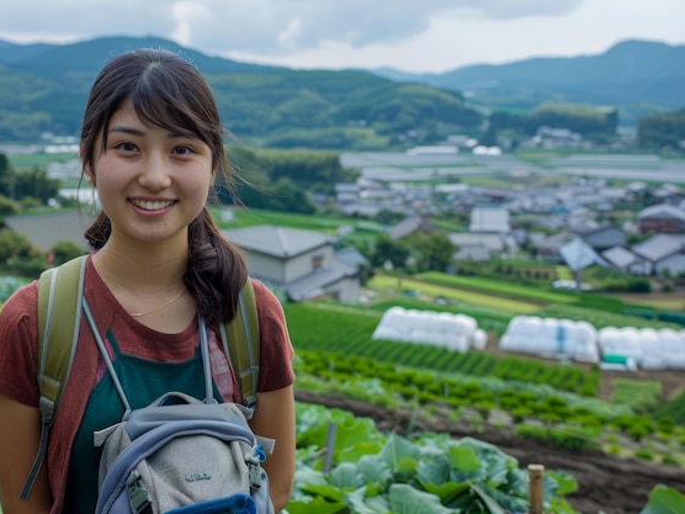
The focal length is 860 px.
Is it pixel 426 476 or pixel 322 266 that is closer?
pixel 426 476

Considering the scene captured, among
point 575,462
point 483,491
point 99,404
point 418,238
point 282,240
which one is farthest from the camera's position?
point 418,238

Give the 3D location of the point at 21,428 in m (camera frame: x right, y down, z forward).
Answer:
(-0.63, 0.34, 1.68)

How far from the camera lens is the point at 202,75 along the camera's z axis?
1790 millimetres

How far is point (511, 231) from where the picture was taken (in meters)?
62.5

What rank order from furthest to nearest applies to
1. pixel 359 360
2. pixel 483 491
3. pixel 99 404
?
pixel 359 360 > pixel 483 491 > pixel 99 404

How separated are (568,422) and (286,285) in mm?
23720

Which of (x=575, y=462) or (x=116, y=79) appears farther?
(x=575, y=462)

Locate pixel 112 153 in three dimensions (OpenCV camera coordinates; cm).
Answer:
(-46, -21, 171)

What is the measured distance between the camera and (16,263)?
36301 mm

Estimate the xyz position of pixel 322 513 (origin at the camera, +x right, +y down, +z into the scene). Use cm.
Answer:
(-6, 81, 269)

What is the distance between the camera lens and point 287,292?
36.2 m

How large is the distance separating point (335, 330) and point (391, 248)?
21.2 metres

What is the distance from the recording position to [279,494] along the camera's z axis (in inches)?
76.5

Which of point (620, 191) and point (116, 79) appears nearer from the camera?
point (116, 79)

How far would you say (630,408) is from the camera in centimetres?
1976

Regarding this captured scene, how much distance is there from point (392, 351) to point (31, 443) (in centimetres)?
2476

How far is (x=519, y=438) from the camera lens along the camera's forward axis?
38.3ft

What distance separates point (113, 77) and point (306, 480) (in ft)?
6.15

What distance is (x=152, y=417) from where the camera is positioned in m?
1.58

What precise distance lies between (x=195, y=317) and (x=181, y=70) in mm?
510

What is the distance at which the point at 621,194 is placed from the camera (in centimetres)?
7721

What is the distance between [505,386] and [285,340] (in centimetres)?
1753
